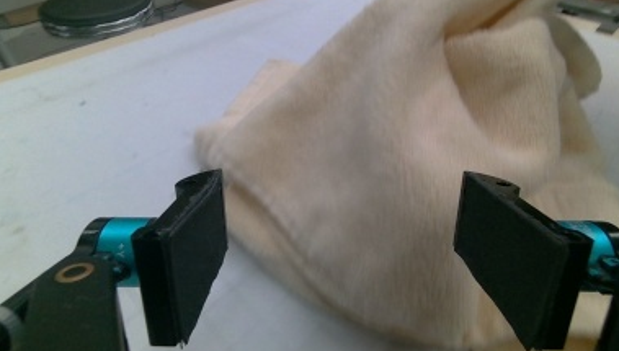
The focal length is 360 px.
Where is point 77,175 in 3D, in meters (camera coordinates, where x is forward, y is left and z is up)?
(0.249, 0.165, 0.000)

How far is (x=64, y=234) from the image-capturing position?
213mm

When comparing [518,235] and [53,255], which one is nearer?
[518,235]

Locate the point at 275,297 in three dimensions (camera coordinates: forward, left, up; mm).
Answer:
(183, 18, -63)

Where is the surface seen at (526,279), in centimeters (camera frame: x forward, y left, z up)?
(7.3, -4.5, -2.2)

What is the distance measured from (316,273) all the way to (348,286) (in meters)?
0.019

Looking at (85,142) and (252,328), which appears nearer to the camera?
(252,328)

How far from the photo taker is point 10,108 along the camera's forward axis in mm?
311

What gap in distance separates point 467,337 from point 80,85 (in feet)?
1.246

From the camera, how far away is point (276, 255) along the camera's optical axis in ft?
0.640

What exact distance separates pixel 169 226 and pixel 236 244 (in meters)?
0.139

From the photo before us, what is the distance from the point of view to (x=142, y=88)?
33.5cm

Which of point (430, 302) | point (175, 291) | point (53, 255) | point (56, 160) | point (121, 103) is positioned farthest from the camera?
point (121, 103)

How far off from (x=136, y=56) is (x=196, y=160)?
0.661ft

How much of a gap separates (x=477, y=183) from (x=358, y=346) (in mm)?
111

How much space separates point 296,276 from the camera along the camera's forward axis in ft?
0.618

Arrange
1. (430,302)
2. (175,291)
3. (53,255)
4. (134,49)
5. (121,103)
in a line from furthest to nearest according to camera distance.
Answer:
(134,49), (121,103), (53,255), (430,302), (175,291)

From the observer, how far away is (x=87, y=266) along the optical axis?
65 millimetres

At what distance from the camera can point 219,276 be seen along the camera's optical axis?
19.0 centimetres

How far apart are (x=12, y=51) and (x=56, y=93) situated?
5.270ft

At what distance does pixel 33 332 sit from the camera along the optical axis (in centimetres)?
5.0

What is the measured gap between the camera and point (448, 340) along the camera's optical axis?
0.167m
